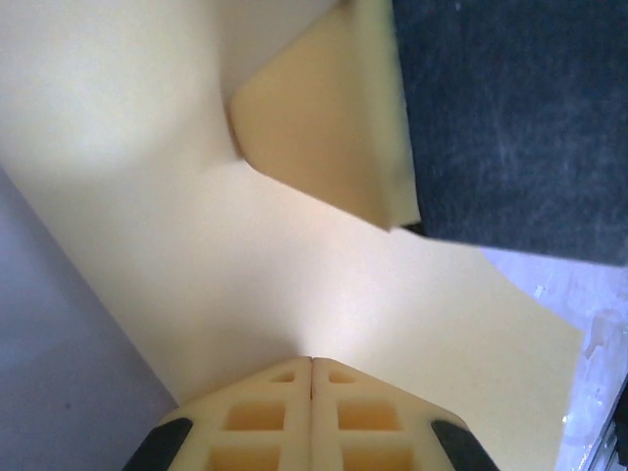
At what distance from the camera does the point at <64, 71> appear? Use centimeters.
6.1 cm

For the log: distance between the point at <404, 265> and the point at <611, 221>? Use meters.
0.067 m

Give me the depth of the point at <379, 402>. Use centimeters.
7.1 cm

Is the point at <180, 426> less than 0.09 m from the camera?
yep

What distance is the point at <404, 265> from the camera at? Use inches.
4.6 in

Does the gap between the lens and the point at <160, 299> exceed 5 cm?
yep

